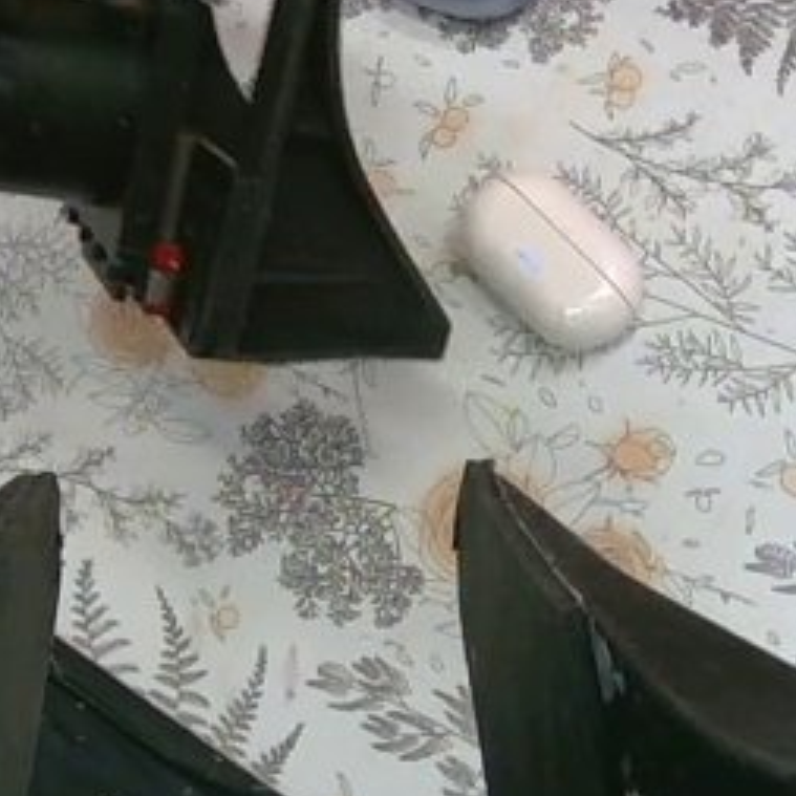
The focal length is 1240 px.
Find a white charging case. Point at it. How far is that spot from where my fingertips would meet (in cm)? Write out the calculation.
Where the fingertips would meet: at (257, 506), depth ~ 14.9 cm
White charging case: at (536, 246), depth ~ 40.6 cm
Ahead = object depth - fingertip depth = 40.6 - 14.9 = 25.7 cm
Right of the fingertips ~ 8.9 cm
Down from the fingertips ~ -5.2 cm
Total distance = sqrt(ahead**2 + right**2 + down**2) = sqrt(25.7**2 + 8.9**2 + (-5.2)**2) = 27.7 cm
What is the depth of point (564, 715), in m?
0.095
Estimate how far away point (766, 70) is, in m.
0.419
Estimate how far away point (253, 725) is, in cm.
40.6
